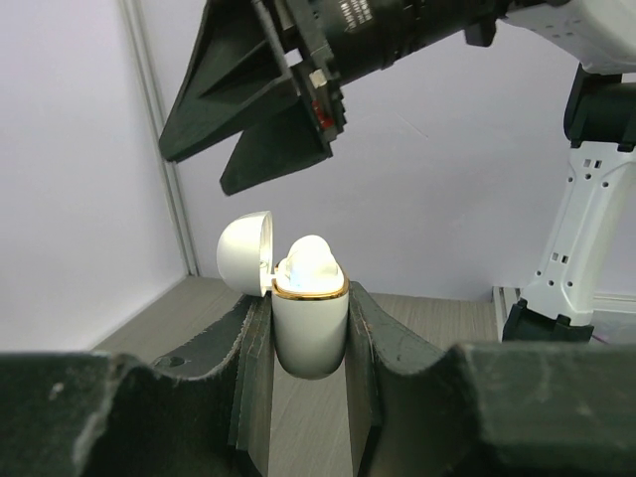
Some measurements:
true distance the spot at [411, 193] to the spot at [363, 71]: 54 cm
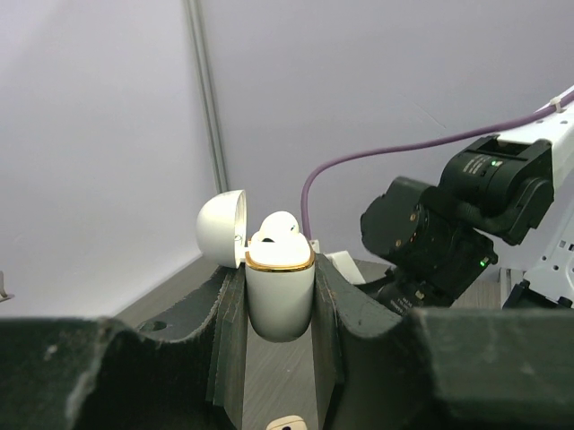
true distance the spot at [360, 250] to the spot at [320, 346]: 82 cm
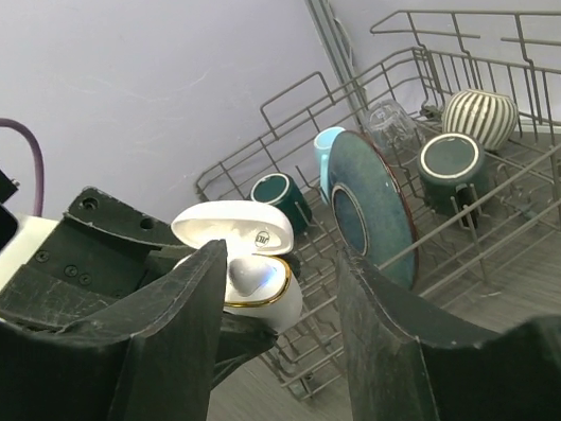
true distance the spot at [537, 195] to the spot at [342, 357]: 35 cm
